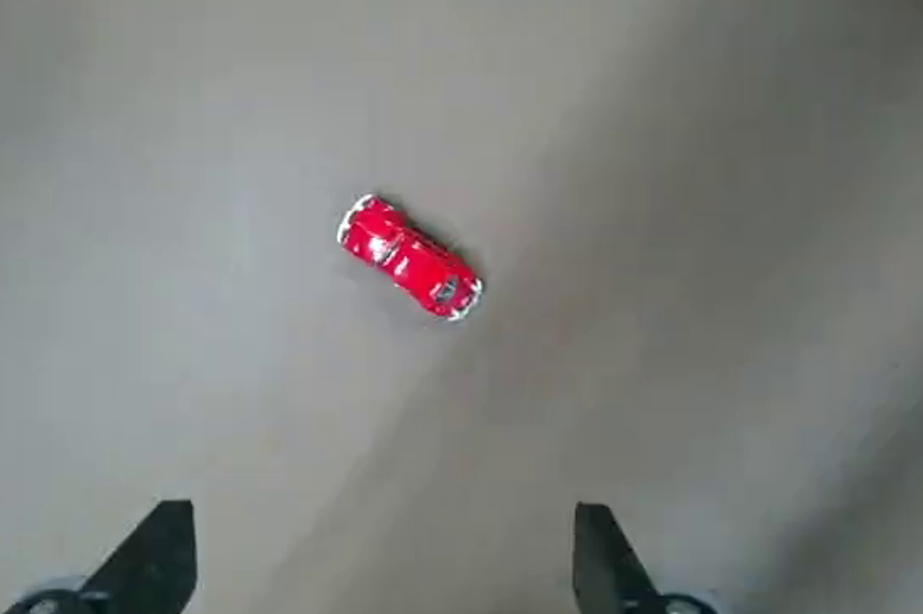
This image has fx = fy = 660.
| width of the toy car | 44 millimeters |
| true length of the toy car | 117 millimeters |
